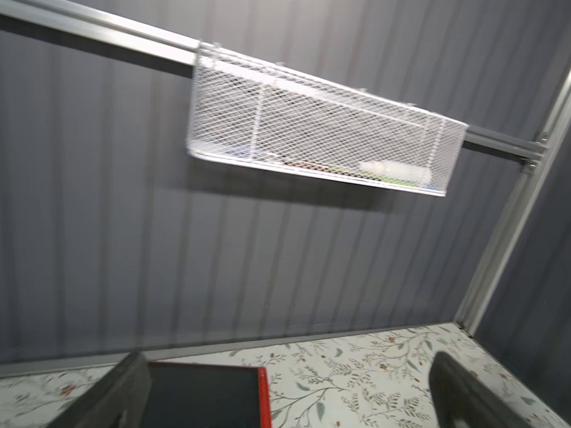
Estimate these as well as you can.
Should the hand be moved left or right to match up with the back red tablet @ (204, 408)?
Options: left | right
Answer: left
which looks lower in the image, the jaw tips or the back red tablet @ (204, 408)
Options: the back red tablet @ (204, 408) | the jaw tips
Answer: the back red tablet @ (204, 408)
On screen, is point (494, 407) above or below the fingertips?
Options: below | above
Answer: below
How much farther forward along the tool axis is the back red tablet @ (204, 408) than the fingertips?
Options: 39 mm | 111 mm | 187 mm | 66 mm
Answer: 187 mm
